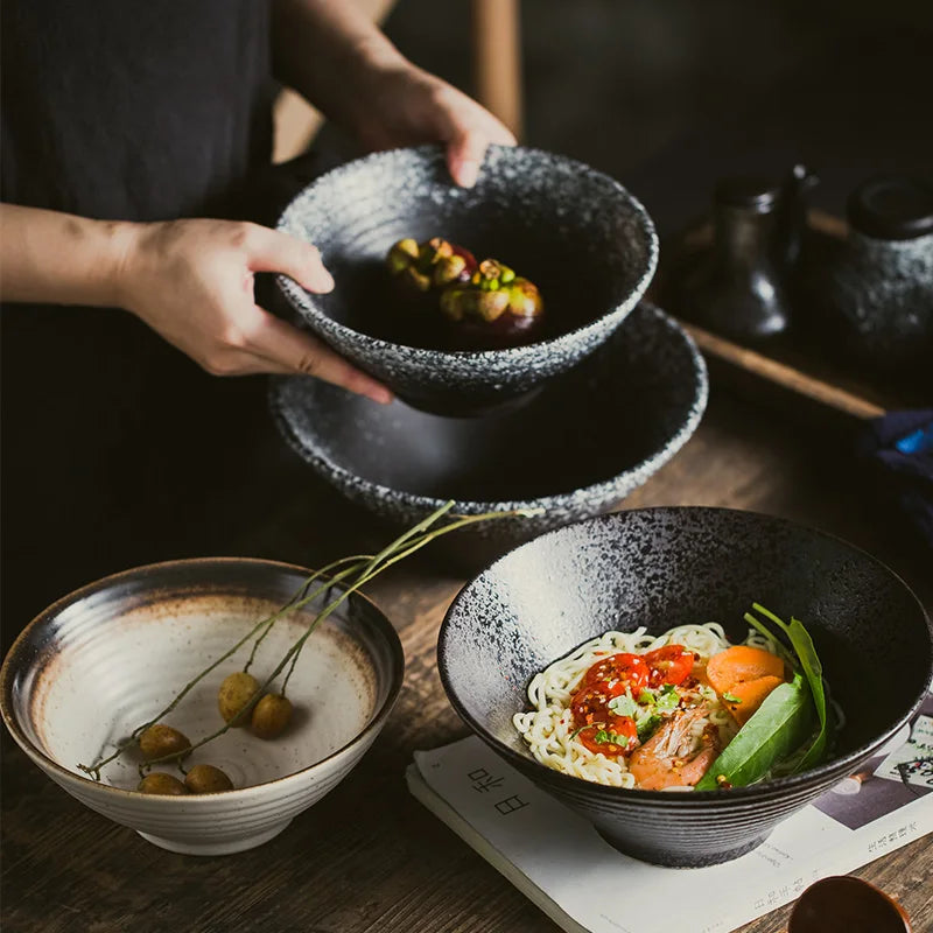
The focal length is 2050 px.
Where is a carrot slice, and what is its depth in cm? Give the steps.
Pixel: (742, 667)
Endpoints: (707, 673), (781, 660)
Apparent size = √((781 − 707)² + (673 − 660)²) = 75 px
True size ≈ 3.4 cm
Distance = focal length × true size / apparent size = 2050 × 3.4 / 75 = 92.9 cm
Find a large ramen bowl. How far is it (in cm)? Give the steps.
Pixel: (489, 223)
Endpoints: (279, 279), (657, 258)
Apparent size = √((657 − 279)² + (279 − 258)²) = 379 px
True size ≈ 20.0 cm
Distance = focal length × true size / apparent size = 2050 × 20.0 / 379 = 108.2 cm
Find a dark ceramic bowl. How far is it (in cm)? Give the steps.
Pixel: (512, 444)
Endpoints: (320, 472), (704, 406)
Apparent size = √((704 − 320)² + (472 − 406)²) = 390 px
True size ≈ 21.0 cm
Distance = focal length × true size / apparent size = 2050 × 21.0 / 390 = 110.4 cm
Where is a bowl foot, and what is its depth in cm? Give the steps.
Pixel: (680, 856)
Endpoints: (600, 834), (756, 848)
Apparent size = √((756 − 600)² + (848 − 834)²) = 157 px
True size ≈ 6.6 cm
Distance = focal length × true size / apparent size = 2050 × 6.6 / 157 = 86.2 cm
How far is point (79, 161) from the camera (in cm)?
107.4
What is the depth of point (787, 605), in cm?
93.8
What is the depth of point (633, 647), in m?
0.948
